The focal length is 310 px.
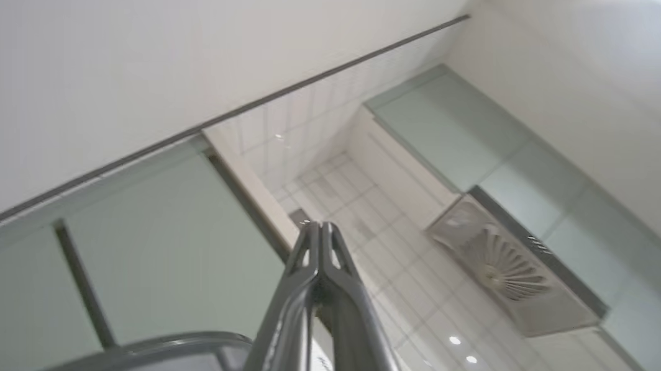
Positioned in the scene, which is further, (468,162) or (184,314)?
(468,162)

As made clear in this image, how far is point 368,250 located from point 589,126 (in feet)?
3.044

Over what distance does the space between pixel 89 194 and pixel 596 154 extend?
161.8 cm

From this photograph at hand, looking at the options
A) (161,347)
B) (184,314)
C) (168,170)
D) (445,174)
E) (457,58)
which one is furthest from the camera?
(457,58)

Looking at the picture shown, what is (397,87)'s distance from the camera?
1310 mm

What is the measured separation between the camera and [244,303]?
2.087 feet

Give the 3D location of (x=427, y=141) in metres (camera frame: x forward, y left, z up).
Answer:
(1.160, -0.367, 0.164)

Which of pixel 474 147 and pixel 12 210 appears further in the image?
pixel 474 147

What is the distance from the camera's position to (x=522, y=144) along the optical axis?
1.209m

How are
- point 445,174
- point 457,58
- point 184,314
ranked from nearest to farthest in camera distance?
1. point 184,314
2. point 445,174
3. point 457,58

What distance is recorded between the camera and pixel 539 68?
1112 millimetres

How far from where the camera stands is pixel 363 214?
1.362m

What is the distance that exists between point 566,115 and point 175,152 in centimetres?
133.5

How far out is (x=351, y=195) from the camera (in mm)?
1407

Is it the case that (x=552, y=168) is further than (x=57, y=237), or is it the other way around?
(x=552, y=168)

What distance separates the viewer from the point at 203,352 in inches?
11.01

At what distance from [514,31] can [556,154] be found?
1.642 feet

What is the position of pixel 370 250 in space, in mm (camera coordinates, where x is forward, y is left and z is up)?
(1282, -167, -274)

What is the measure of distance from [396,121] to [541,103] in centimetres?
55.1

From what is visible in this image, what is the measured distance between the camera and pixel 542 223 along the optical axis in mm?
1041

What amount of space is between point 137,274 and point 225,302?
0.206m

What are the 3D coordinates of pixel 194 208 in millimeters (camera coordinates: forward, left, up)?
(741, 336, -59)

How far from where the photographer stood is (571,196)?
1.102m
